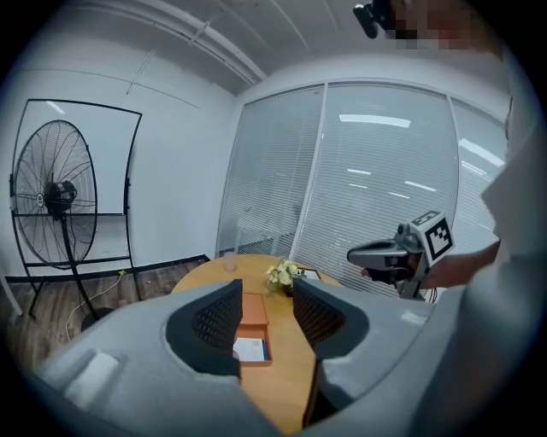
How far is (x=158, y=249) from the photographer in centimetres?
132.9

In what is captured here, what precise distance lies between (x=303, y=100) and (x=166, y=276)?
2.56m

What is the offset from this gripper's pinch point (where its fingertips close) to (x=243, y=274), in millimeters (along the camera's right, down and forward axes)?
(-174, 287, 597)

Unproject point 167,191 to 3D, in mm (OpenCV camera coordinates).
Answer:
(-1261, -300, 1296)

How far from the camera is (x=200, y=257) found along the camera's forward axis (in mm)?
1847

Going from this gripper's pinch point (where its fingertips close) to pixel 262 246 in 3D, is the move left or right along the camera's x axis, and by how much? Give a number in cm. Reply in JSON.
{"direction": "left", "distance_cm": 9.8}

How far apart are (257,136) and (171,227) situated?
156.5 centimetres

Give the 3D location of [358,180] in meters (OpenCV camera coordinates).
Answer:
(0.625, -0.259, 0.807)

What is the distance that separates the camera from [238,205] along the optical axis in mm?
1510

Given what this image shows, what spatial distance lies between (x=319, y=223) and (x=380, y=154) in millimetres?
692

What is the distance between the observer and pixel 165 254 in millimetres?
1410

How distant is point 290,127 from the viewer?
1.11 metres

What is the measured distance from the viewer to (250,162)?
54.83 inches

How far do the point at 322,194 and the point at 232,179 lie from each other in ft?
3.66

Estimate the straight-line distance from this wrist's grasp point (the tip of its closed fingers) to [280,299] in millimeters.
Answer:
590

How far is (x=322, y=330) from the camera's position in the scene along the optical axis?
0.07 meters

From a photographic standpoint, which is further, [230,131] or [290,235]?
[230,131]

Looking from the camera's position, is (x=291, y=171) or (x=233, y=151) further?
(x=233, y=151)

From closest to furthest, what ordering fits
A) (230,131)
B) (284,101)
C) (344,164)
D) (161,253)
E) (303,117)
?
(344,164)
(303,117)
(284,101)
(161,253)
(230,131)

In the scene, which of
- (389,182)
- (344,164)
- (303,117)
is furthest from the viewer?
(303,117)

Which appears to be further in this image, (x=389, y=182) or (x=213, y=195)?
(x=213, y=195)

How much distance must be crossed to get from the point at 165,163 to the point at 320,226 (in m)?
1.78

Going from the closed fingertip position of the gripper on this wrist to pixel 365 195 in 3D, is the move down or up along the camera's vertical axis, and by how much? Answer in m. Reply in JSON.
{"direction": "up", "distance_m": 0.198}

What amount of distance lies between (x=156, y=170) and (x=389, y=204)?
7.219 ft

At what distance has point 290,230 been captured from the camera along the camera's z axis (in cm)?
112.0

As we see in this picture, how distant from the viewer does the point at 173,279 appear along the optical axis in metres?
1.29

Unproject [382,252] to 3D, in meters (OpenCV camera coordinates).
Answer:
(0.179, 0.058, 0.167)
